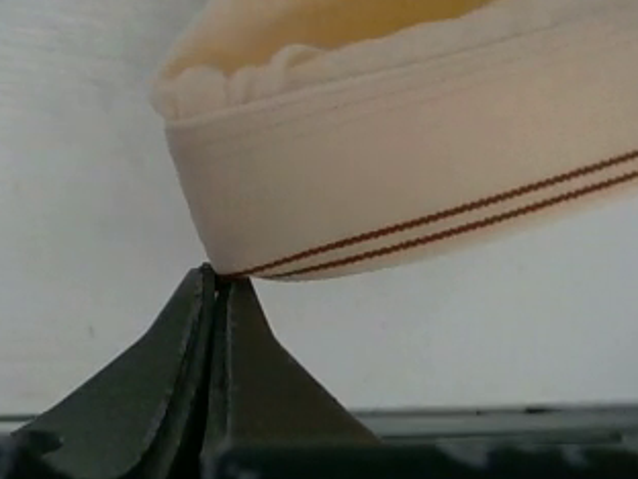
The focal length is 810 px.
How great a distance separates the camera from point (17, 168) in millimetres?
258

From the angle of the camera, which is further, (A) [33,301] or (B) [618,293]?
(B) [618,293]

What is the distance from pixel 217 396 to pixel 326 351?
25.9 cm

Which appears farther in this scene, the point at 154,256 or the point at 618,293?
the point at 618,293

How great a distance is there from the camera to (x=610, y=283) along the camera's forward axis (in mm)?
383

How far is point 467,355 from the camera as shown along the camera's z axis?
377 millimetres

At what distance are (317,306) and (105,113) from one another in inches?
4.79

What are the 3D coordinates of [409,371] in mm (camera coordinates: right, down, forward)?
(40, 59, 370)

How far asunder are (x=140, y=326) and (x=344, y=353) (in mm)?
92

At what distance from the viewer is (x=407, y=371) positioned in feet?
1.213

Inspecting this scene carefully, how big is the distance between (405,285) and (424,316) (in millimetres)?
21

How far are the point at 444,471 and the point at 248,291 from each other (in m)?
0.100

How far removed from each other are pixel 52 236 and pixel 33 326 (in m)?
0.039

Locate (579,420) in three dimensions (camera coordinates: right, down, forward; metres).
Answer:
(0.132, 0.092, 0.426)

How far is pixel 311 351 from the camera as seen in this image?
1.127ft

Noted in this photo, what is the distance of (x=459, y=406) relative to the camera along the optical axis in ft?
1.293

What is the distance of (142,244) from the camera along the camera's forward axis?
0.949 ft

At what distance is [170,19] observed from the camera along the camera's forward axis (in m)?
0.249

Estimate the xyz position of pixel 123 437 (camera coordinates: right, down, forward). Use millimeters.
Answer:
(-18, 18, 75)

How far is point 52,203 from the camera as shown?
0.269 metres
